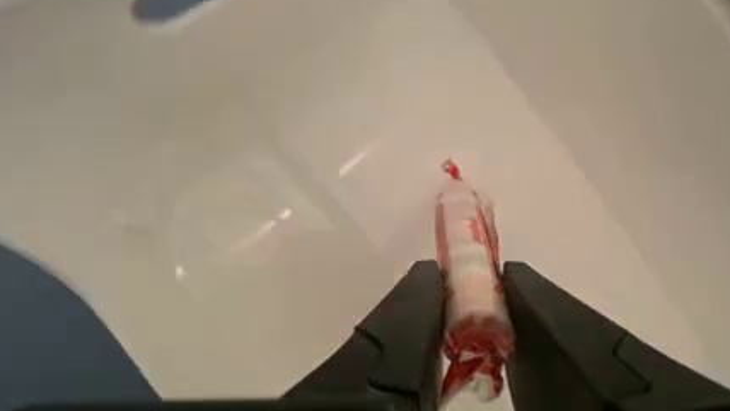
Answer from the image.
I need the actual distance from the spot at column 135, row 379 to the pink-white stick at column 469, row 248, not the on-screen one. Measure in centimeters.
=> Roughly 10.9 centimeters.
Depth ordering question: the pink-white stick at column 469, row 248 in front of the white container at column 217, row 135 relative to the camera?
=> Yes
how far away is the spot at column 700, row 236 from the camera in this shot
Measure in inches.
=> Around 5.7 inches.
